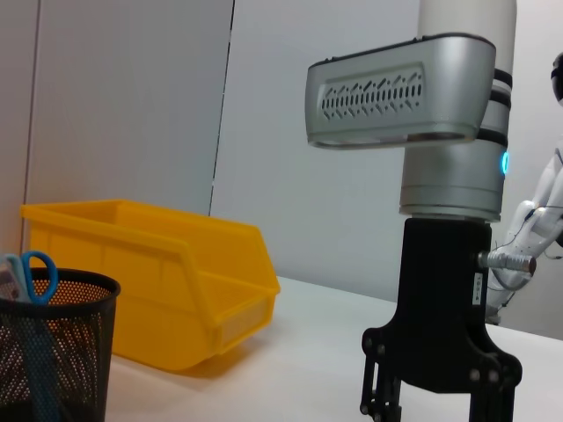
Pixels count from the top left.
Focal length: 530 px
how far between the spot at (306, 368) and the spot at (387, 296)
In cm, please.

About 34.7 cm.

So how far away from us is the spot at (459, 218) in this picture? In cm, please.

About 28.6 cm.

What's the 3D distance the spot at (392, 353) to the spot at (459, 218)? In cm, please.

About 8.6 cm.

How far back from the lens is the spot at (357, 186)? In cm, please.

About 83.5 cm.

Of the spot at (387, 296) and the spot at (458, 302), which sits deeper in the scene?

The spot at (387, 296).

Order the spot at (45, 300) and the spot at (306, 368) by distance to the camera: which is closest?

The spot at (45, 300).

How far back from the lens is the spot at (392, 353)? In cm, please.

About 30.5 cm.

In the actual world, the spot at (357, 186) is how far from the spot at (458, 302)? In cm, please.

About 55.9 cm.

